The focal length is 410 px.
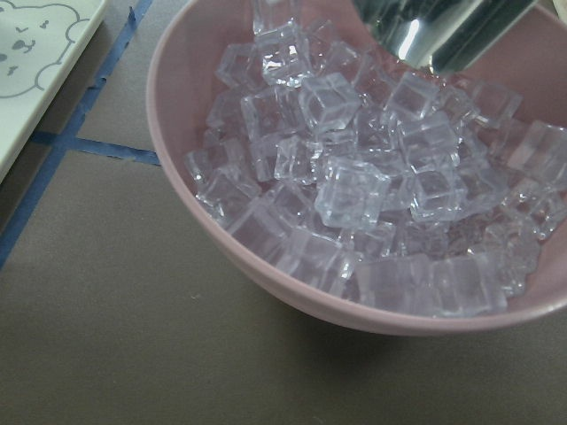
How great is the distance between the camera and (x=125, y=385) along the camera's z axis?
0.634 feet

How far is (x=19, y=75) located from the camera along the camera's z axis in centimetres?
28.4

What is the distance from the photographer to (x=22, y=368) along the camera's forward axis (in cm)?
19.3

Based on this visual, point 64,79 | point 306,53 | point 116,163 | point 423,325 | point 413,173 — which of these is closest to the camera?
point 423,325

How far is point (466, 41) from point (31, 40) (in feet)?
0.984

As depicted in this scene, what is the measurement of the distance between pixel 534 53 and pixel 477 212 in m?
0.094

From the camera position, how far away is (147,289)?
21.7 centimetres

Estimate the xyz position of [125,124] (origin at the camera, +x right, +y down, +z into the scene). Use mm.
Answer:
(-104, -59, 270)

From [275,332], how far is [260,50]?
14.3 centimetres

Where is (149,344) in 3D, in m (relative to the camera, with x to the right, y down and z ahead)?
(-0.066, 0.064, 0.203)

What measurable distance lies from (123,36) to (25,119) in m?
0.105

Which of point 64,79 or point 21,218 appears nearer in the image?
point 21,218

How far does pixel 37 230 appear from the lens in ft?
0.750

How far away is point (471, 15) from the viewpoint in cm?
15.6

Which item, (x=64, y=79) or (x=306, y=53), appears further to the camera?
(x=64, y=79)

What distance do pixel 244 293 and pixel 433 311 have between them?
0.346 ft

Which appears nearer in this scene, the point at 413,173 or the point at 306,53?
the point at 413,173

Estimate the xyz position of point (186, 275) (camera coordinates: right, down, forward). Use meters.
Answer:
(-0.053, 0.033, 0.222)

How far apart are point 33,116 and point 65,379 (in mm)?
160

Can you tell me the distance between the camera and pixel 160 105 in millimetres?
157

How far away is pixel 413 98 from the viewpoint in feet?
0.709

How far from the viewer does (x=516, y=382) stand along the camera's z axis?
0.207 m

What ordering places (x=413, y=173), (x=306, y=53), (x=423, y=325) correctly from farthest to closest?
1. (x=306, y=53)
2. (x=413, y=173)
3. (x=423, y=325)
